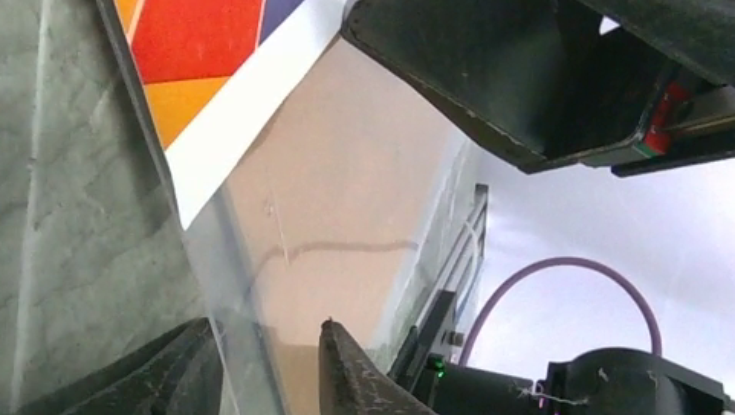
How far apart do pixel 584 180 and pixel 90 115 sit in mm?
552

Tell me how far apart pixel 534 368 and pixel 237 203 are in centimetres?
58.3

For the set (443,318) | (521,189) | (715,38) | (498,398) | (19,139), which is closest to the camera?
(19,139)

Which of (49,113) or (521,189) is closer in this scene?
(49,113)

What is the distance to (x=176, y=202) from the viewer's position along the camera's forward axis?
0.12 meters

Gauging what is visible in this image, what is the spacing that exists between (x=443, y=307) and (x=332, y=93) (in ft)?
0.87

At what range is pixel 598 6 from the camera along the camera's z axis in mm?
151

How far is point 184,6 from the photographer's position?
11.7cm

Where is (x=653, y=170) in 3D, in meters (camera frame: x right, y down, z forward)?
(0.080, -0.010, 0.198)

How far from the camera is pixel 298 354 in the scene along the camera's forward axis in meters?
0.20

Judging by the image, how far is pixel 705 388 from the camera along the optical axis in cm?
34.4

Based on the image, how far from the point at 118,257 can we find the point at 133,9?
4.2 cm

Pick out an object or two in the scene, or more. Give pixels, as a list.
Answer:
- clear sheet [242,283]

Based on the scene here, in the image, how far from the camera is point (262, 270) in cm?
17.0

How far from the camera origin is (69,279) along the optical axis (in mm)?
102

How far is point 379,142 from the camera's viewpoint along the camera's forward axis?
25.7cm

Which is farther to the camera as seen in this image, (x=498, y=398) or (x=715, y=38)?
(x=498, y=398)

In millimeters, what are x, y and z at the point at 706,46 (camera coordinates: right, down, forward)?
(70, -33, 148)
